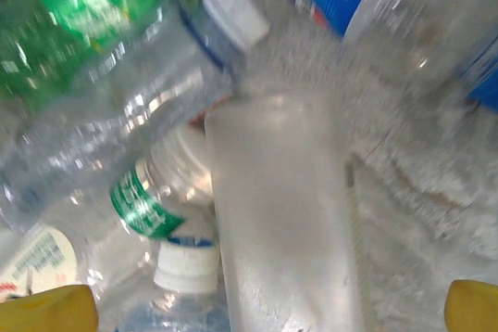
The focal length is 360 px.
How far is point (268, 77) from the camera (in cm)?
19.8
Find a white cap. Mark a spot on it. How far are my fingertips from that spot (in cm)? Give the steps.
Where the fingertips would meet: at (271, 300), depth ≈ 9.3 cm
White cap: at (228, 5), depth ≈ 16.0 cm
Forward = object depth - fingertip depth = 16.0 - 9.3 = 6.7 cm
Right of the fingertips ≈ -1.9 cm
Down from the fingertips ≈ -10.6 cm
Total distance = √(forward² + right² + down²) = √(6.7² + (-1.9)² + (-10.6)²) = 12.7 cm
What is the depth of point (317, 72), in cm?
19.0
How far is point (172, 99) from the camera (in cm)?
16.5
